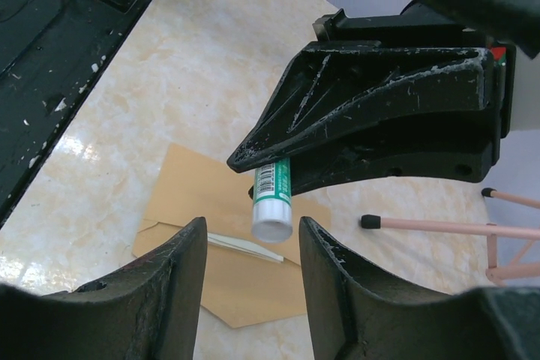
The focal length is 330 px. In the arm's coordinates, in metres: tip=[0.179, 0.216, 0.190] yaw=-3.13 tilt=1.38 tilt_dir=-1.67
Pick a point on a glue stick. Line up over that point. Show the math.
Glue stick: pixel (271, 230)
Spot straight below the gripper: (253, 226)
Gap right in the image ≈ 0.008 m
Gap up in the image ≈ -0.001 m
Image right, in the arm's axes = (cos(yaw), sin(yaw)) = (cos(-3.13), sin(-3.13)) = (-1.000, -0.012)
Image up, in the arm's axes = (-sin(yaw), cos(yaw)) = (0.012, -1.000)
Move = gap right * image right + gap up * image up = 0.008 * (-1.000, -0.012) + (-0.001) * (0.012, -1.000) = (-0.008, 0.001) m
Target = tip + move = (0.179, 0.216) + (-0.008, 0.001) = (0.171, 0.217) m
Length of the move = sqrt((-0.008)^2 + 0.001^2) = 0.008 m
Lined up already (within 0.02 m)? 0.008 < 0.02, so yes
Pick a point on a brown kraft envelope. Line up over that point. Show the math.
Brown kraft envelope: pixel (253, 286)
Spot straight below the gripper: (253, 226)
Gap right in the image ≈ 0.099 m
Gap up in the image ≈ 0.009 m (measured parallel to the ground, though from here the point appears below the landing spot)
Image right, in the arm's axes = (cos(yaw), sin(yaw)) = (cos(-3.13), sin(-3.13)) = (-1.000, -0.012)
Image up, in the arm's axes = (-sin(yaw), cos(yaw)) = (0.012, -1.000)
Move = gap right * image right + gap up * image up = 0.099 * (-1.000, -0.012) + 0.009 * (0.012, -1.000) = (-0.099, -0.010) m
Target = tip + move = (0.179, 0.216) + (-0.099, -0.010) = (0.080, 0.206) m
Length of the move = sqrt((-0.099)^2 + (-0.010)^2) = 0.100 m
Lined up already (within 0.02 m)? 0.100 >= 0.02, so no
